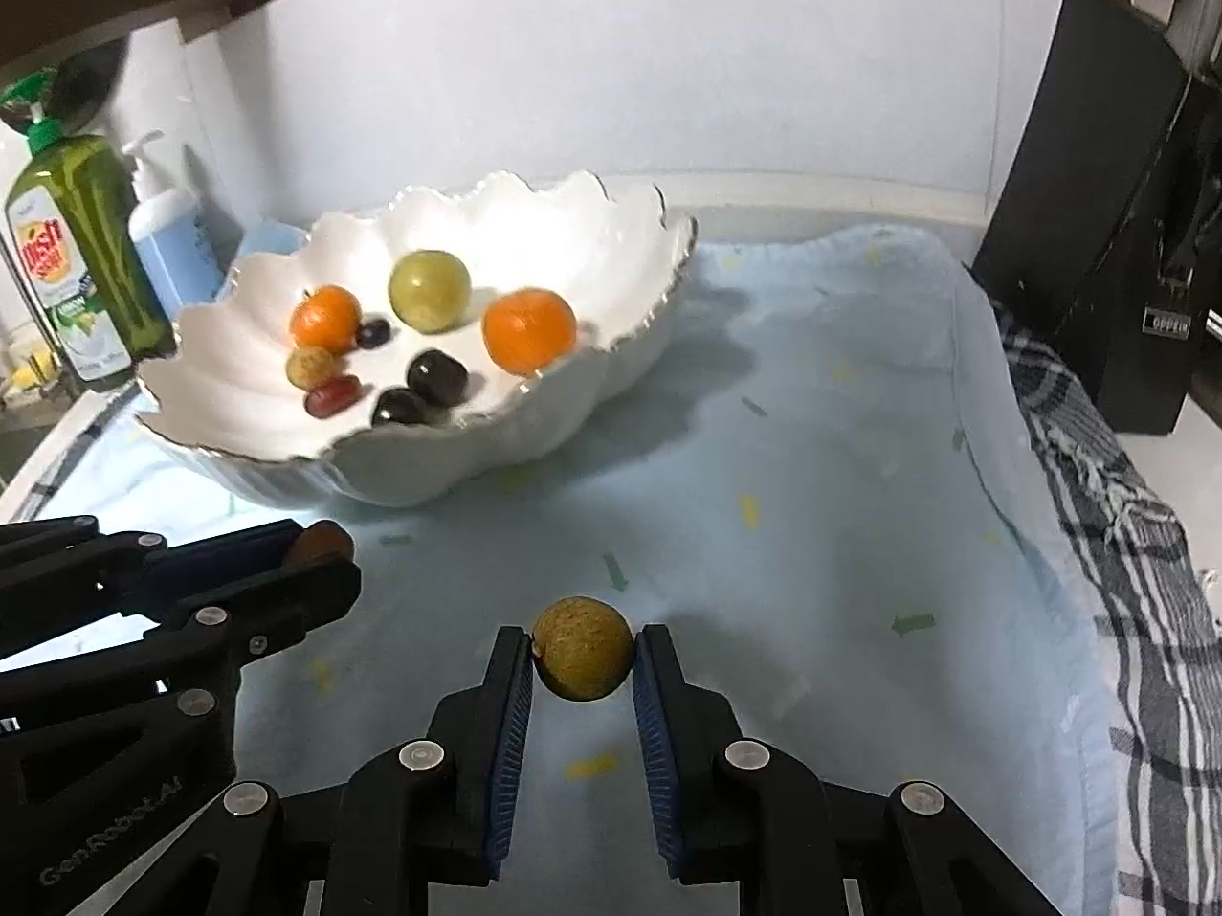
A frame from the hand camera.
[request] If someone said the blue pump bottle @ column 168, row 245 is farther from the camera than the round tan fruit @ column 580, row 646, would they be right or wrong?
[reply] right
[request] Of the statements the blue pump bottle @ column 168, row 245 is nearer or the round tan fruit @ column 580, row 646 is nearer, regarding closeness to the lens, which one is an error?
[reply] the blue pump bottle is nearer
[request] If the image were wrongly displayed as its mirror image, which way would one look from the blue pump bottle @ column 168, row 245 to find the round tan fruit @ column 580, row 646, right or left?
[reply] left
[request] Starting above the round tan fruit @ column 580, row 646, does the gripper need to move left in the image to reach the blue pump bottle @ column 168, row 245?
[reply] yes
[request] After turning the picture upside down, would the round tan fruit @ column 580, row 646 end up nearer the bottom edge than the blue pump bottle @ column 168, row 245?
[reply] no
